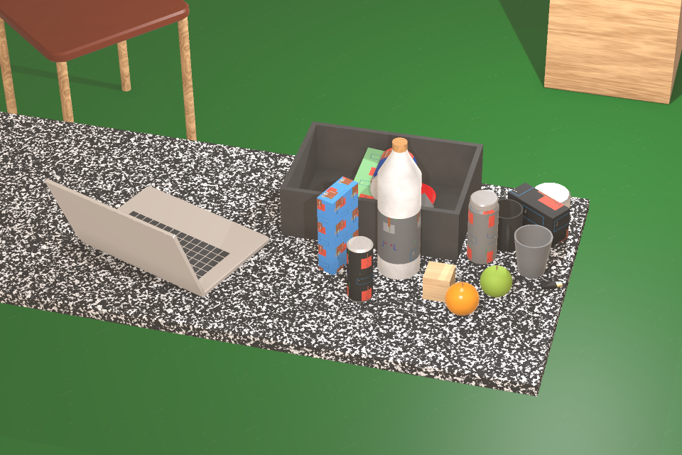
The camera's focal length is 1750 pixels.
Query: what depth is the mug at <508, 223> at
Measure in m. Round it.
Result: 3.6m.
Query: i need the depth for the can at <359, 269>
Measure in m. Round it.
Result: 3.5m.
Query: What's the z-distance of the cup at <532, 249> from the camera? Measure in m. Round it.
Result: 3.5m.
Query: Is point <285, 140> nearer to the camera than the laptop at <158, 247>, or the other way round?
Result: The laptop at <158, 247>.
Query: Would you say point <464, 197> lies more than 5m from where the camera is? Return a boolean.
Result: False
Query: what is the distance from camera to point <273, 30> minus the distance to point <290, 218>
Measure in m. Round it.
Result: 1.9m.
